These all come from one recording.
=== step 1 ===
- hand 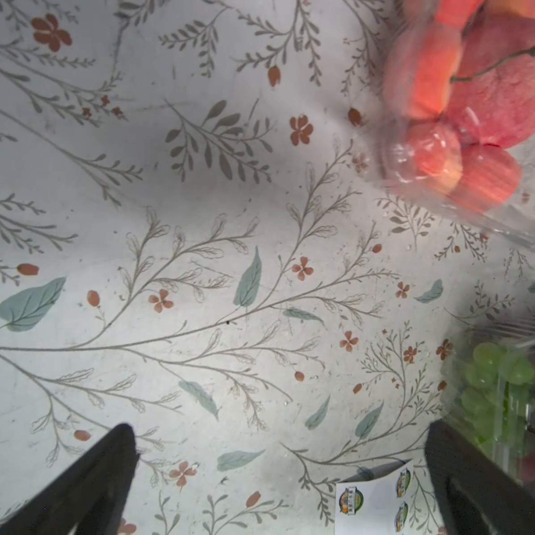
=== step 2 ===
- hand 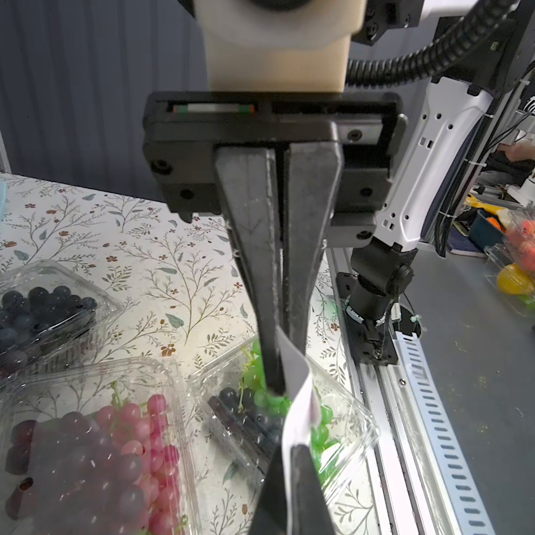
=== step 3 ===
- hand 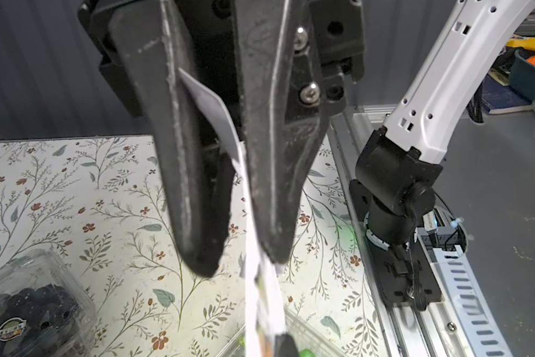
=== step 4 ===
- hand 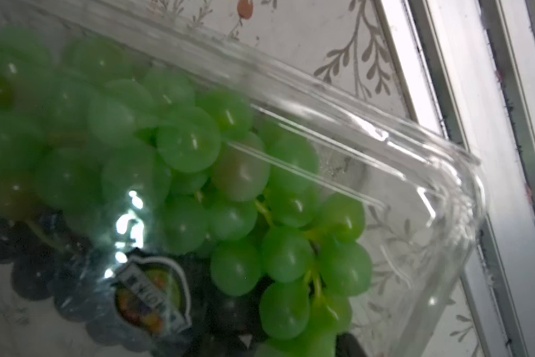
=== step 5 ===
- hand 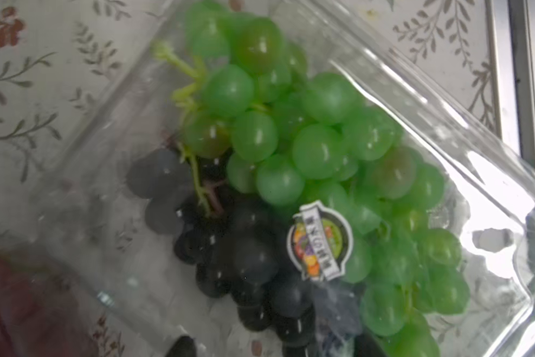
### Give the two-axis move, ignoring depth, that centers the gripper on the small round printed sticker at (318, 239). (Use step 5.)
Right by 0.016 meters and up by 0.008 meters

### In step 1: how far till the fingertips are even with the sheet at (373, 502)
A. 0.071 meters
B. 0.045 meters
A

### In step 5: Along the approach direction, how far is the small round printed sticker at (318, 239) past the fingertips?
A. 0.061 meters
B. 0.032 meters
B

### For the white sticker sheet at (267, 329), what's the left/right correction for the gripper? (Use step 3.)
Left by 0.001 meters

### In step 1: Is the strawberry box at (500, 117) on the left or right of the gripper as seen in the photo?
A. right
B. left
A

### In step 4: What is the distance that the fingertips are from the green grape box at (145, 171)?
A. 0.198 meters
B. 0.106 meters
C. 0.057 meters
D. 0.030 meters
C

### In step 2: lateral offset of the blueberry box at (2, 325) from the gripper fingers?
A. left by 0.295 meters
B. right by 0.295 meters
A

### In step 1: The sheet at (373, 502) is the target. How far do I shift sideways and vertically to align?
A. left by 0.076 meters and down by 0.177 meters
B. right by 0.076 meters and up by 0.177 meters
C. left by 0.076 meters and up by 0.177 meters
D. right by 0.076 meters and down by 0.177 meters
D

